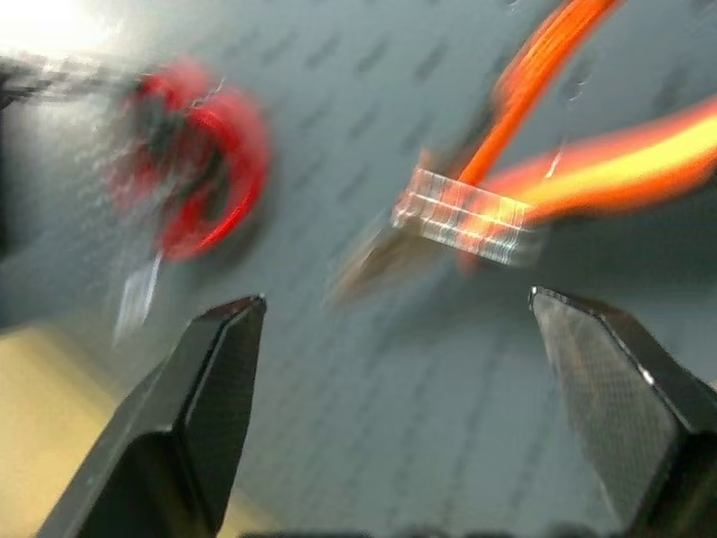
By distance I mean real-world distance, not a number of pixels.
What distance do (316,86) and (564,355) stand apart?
15.3 centimetres

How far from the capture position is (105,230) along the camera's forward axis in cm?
34.1

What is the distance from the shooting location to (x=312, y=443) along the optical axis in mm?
272

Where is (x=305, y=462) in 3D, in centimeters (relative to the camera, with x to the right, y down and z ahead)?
(-3.0, 12.4, 28.1)

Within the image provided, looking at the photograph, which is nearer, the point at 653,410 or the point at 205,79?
the point at 653,410

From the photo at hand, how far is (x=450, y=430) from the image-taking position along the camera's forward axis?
20.2 centimetres

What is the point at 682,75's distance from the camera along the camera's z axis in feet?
0.39

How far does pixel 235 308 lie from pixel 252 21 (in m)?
0.17

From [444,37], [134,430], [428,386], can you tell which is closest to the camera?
[134,430]

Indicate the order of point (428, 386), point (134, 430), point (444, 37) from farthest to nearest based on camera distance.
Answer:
point (428, 386) > point (444, 37) > point (134, 430)

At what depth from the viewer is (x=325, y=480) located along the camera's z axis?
0.891 feet

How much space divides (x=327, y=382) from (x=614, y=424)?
18.6cm

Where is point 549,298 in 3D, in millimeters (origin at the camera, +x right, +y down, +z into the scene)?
(44, 7, 98)

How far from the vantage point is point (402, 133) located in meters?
0.17

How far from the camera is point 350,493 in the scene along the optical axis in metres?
0.26

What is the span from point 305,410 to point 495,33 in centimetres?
21.8

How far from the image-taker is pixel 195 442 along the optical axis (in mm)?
65

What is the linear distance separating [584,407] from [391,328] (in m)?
0.13

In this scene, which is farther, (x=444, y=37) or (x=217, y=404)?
(x=444, y=37)

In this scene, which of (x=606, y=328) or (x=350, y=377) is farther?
(x=350, y=377)

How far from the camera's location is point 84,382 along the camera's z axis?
409 mm

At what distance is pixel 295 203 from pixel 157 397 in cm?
16.2

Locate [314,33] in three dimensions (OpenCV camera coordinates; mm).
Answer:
(-16, -100, 187)
